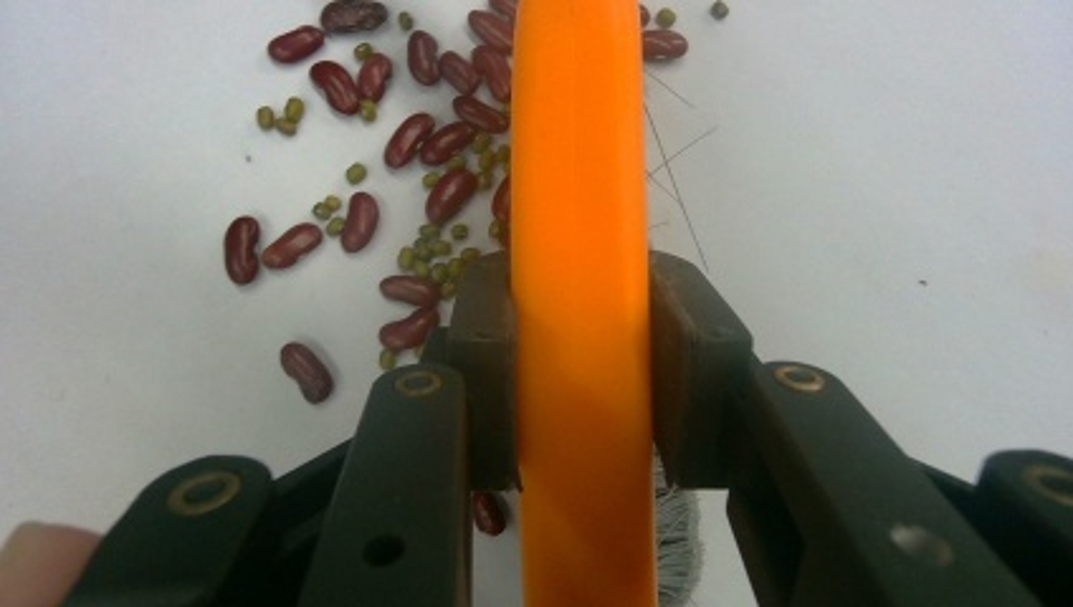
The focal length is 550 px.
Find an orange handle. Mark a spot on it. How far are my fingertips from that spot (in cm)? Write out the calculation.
Where the fingertips would meet: at (578, 345), depth: about 11.2 cm
Orange handle: at (580, 153), depth: about 7.4 cm
Ahead = object depth - fingertip depth = 7.4 - 11.2 = -3.8 cm
Right of the fingertips: about -0.3 cm
Down from the fingertips: about -2.9 cm
Total distance = sqrt(ahead^2 + right^2 + down^2) = sqrt((-3.8)^2 + (-0.3)^2 + (-2.9)^2) = 4.8 cm
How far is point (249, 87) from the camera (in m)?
0.141
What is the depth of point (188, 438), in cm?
12.8
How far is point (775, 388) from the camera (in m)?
0.067
